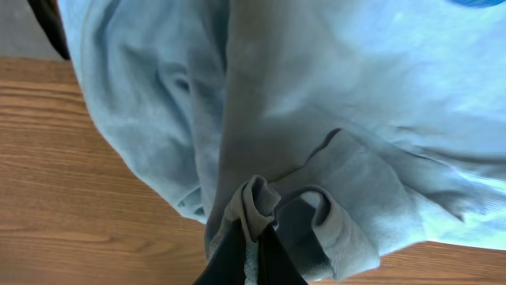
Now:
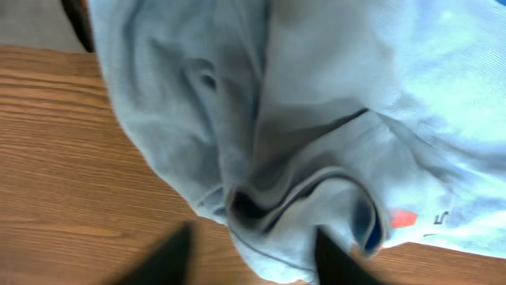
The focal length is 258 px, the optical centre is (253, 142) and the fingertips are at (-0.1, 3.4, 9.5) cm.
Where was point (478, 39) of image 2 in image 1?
[436, 38]
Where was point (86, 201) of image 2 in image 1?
[73, 207]
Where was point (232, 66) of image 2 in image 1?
[202, 70]
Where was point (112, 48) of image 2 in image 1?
[85, 55]
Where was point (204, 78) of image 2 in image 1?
[178, 82]
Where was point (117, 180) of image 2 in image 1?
[102, 184]
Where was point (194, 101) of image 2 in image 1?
[170, 104]
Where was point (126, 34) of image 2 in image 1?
[98, 41]
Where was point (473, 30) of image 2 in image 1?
[430, 30]
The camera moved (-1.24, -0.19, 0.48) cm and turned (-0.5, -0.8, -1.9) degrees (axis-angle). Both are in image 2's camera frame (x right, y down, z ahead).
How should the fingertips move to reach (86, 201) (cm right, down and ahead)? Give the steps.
In image 1: (73, 207)
Lens distortion: small
Corrected for the turn = (73, 207) rotated by (0.5, 0.8, 1.9) degrees = (77, 198)
Shift in x = 77 - 86 = -9 px, too small to triangulate
Depth by eye ≈ 23.6 cm
Right of the camera ≈ -15.5 cm
Down from the camera ≈ 5.4 cm
From the fingertips = (right, down, depth) - fingertips = (-15.5, 5.4, 23.6) - (-0.1, 3.4, 9.5) = (-15.4, 2.0, 14.1) cm
Would the fingertips close on that exact spot? no
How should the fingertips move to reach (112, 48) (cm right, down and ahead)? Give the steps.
In image 1: (85, 55)
Lens distortion: small, but the point shifts too little to triangulate reliably
Depth by eye ≈ 12.3 cm
Right of the camera = (x - centre x) * depth / focal length = (112 - 253) * 12.3 / 258 = -6.7 cm
Down from the camera = (y - centre y) * depth / focal length = (48 - 142) * 12.3 / 258 = -4.5 cm
From the fingertips = (right, down, depth) - fingertips = (-6.7, -4.5, 12.3) - (-0.1, 3.4, 9.5) = (-6.6, -7.9, 2.8) cm
Would the fingertips close on that exact spot? no
